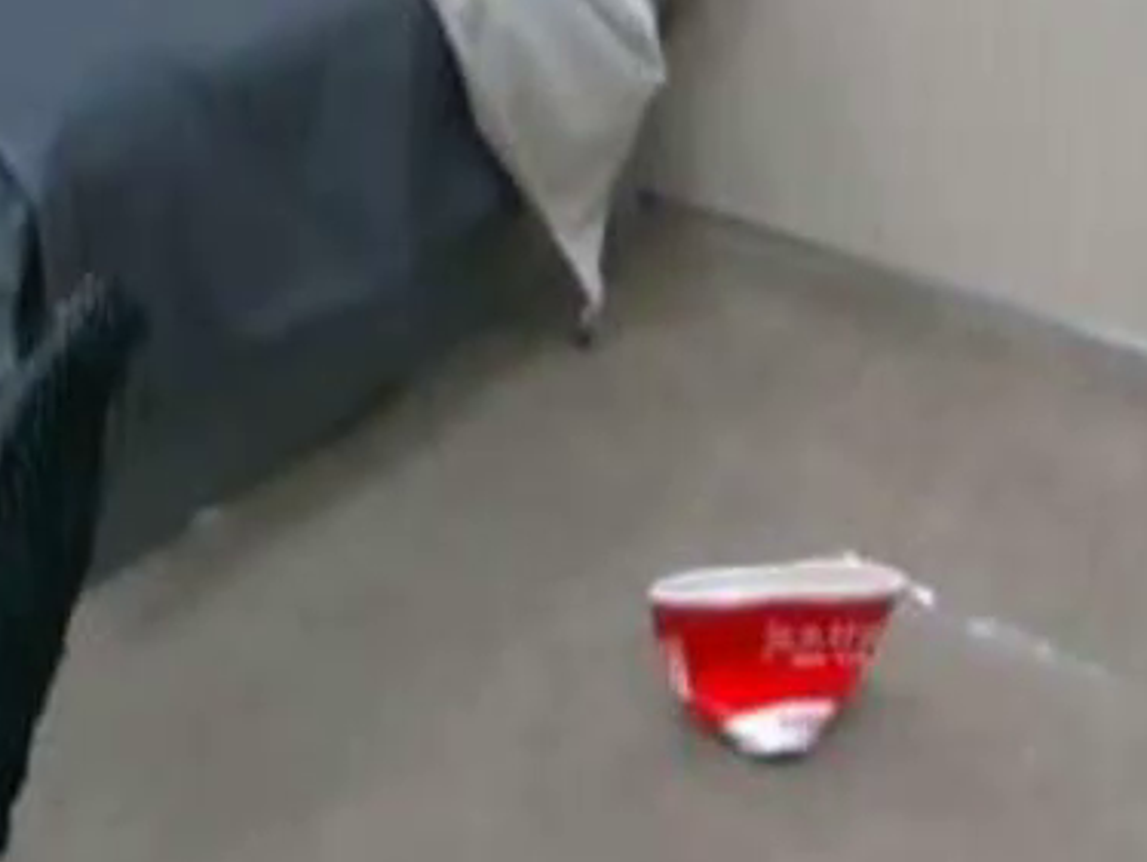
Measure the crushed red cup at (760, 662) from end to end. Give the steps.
True size ~ 13.1 cm
Opposite edges: (666, 671), (874, 652)
Size in the image = sqrt((874 - 666)**2 + (671 - 652)**2) = 209 px
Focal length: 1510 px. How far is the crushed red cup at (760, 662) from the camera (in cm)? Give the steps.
Distance from the camera = focal length * true size / size in the image = 1510 * 13.1 / 209 = 94.6 cm
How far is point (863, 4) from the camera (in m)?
1.449
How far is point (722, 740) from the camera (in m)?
0.956
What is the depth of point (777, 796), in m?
0.916
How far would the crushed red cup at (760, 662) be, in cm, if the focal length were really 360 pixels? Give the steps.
Distance from the camera = focal length * true size / size in the image = 360 * 13.1 / 209 = 22.6 cm
